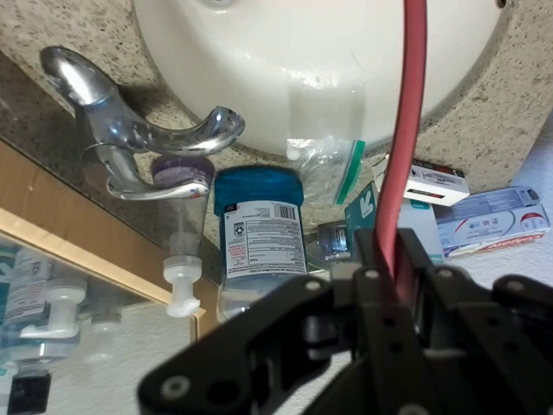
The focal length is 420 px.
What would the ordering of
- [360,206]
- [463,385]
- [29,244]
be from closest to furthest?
[463,385] < [29,244] < [360,206]

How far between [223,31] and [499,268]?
1.978 feet

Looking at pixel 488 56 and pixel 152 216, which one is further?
pixel 152 216

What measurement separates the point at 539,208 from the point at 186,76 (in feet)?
1.95

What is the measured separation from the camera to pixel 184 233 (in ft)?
1.69

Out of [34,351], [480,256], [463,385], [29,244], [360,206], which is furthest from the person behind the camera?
[480,256]

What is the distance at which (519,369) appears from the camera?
7.8 centimetres

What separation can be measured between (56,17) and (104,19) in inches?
1.44

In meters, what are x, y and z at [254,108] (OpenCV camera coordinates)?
(-0.029, -0.133, 0.572)

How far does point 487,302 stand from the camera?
10.3 centimetres

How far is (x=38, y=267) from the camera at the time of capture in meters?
0.58

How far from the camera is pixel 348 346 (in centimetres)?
12.5

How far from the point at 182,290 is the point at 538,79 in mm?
475

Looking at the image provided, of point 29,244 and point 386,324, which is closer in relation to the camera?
point 386,324

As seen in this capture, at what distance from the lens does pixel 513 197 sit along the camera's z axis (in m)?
0.70

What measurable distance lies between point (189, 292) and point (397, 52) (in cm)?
39.3

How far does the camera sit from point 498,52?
42.8 cm

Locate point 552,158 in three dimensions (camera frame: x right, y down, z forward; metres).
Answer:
(0.527, -0.093, 0.774)

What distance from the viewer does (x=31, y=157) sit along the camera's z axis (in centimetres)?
39.0

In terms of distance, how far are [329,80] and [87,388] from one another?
2.268 feet

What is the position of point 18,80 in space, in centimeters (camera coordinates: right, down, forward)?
(-22.8, -11.3, 39.2)

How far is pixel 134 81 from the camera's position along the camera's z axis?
42.3 centimetres

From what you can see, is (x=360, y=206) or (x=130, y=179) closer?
(x=130, y=179)
